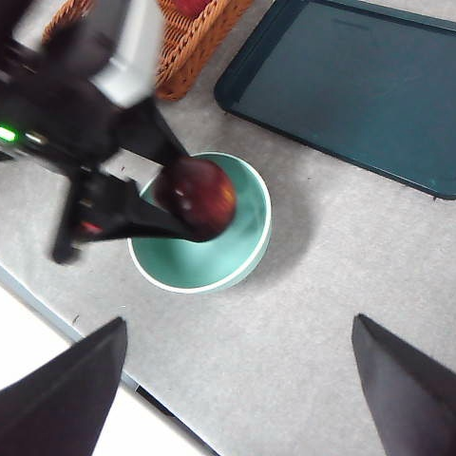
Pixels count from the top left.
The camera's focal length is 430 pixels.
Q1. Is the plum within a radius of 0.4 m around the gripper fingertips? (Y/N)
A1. Y

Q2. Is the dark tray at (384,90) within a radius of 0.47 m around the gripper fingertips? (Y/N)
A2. Y

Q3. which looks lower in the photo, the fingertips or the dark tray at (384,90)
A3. the fingertips

